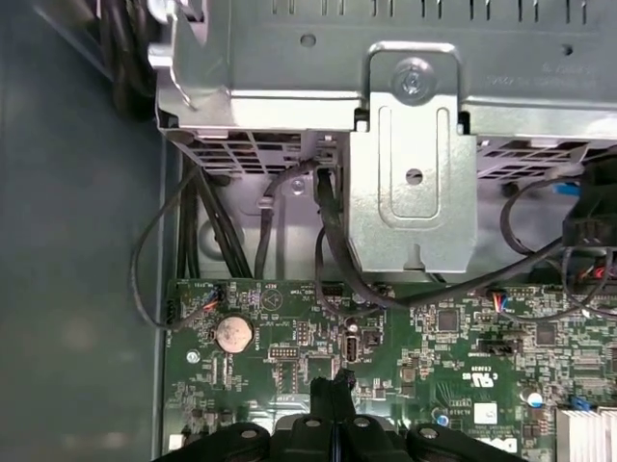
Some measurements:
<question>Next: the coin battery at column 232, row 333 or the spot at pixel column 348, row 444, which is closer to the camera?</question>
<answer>The spot at pixel column 348, row 444.</answer>
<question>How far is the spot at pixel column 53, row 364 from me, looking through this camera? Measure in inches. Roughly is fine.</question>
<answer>5 in.</answer>
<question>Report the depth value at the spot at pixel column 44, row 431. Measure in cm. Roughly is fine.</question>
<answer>12 cm.</answer>
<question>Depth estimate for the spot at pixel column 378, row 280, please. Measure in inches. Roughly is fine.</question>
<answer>9 in.</answer>
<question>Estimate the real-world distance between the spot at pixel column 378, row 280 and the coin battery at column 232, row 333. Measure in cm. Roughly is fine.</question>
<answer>9 cm.</answer>
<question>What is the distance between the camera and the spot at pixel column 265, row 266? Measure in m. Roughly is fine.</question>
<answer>0.24 m.</answer>
